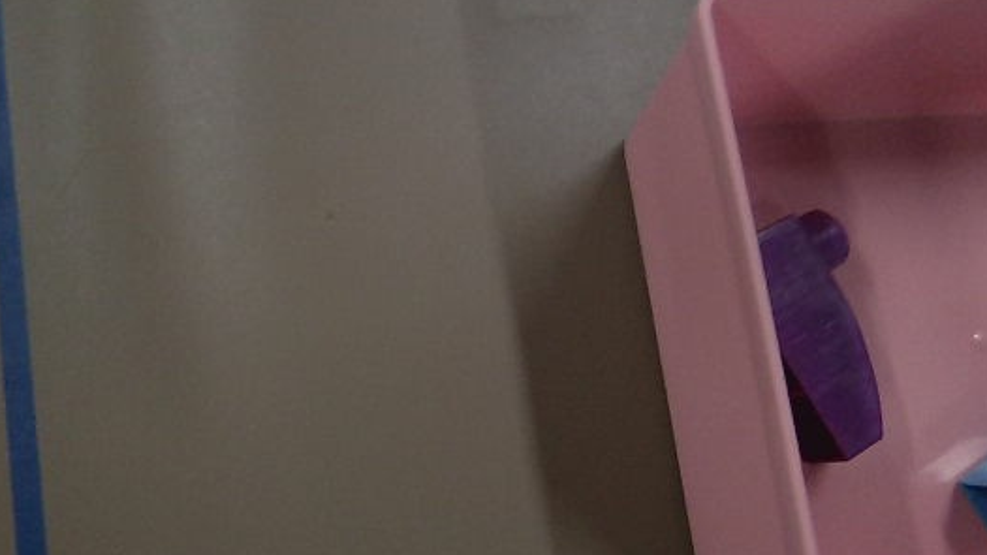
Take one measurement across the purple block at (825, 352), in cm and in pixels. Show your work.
Physical size ≈ 9.8 cm
Endpoints: (798, 217), (846, 457)
Apparent size = √((846 − 798)² + (457 − 217)²) = 245 px
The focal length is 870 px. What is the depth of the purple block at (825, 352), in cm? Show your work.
Distance = focal length × physical size ÷ apparent size = 870 × 9.8 ÷ 245 = 34.8 cm
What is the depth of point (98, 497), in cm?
32.3
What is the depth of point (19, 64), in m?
0.340
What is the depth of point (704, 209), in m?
0.301
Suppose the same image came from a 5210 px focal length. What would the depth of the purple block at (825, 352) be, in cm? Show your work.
Distance = focal length × physical size ÷ apparent size = 5210 × 9.8 ÷ 245 = 208.4 cm
